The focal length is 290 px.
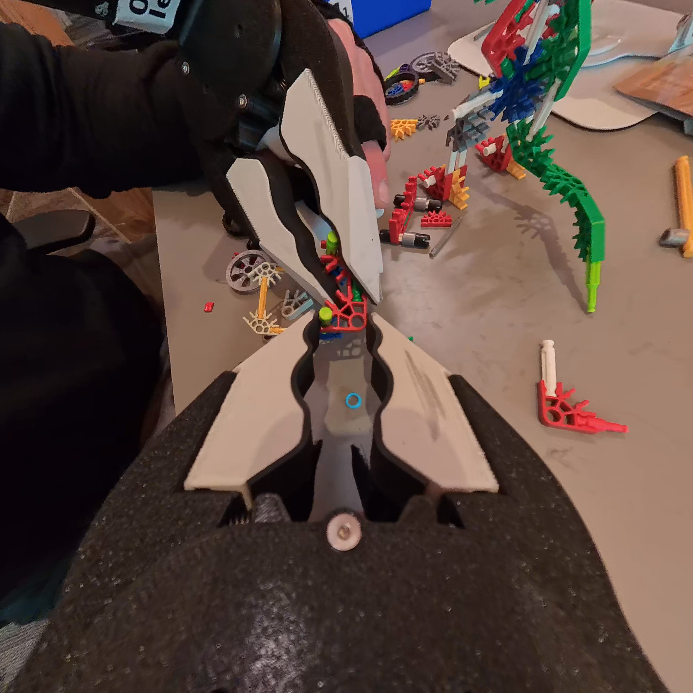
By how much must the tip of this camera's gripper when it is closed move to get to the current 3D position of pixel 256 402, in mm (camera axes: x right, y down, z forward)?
(-26, 31, -69)

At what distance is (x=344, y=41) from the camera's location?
14.9cm

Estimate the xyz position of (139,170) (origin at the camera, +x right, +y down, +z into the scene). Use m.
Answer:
(-0.214, -0.182, 0.301)

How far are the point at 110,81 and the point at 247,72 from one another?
0.755 feet

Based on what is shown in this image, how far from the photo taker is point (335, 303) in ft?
0.49

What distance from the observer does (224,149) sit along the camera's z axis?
156 millimetres

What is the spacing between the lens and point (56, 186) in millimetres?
302

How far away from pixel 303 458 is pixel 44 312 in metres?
0.29

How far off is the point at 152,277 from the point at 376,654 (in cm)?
47.8

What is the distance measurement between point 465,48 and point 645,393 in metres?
0.39

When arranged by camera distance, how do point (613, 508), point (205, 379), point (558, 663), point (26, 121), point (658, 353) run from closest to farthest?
point (558, 663)
point (613, 508)
point (658, 353)
point (205, 379)
point (26, 121)

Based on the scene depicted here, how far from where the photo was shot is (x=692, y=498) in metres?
0.13

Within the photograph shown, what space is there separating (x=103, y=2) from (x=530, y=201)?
0.25 m

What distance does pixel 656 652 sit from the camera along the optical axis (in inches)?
4.37

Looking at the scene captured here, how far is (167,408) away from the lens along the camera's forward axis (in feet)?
0.91

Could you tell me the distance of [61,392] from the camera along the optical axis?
0.733ft

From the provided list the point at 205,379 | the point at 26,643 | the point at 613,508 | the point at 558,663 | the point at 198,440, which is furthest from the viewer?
the point at 26,643

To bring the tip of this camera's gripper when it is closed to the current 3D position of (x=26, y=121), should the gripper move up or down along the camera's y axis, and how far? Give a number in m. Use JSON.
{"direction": "up", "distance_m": 0.179}

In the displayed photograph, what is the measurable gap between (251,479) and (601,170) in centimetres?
30.5

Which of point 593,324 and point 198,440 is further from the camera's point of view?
point 593,324

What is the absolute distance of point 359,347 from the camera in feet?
0.63

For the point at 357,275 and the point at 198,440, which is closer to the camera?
the point at 198,440

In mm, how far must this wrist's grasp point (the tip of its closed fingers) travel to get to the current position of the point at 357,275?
24

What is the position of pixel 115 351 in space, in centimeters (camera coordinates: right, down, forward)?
(-21.6, 0.4, 27.2)

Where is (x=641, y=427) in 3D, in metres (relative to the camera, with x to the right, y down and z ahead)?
(0.145, 0.040, 0.143)

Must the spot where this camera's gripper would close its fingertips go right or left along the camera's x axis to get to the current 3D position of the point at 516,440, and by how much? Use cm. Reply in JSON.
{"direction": "right", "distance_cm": 4.2}

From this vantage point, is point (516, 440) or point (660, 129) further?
point (660, 129)
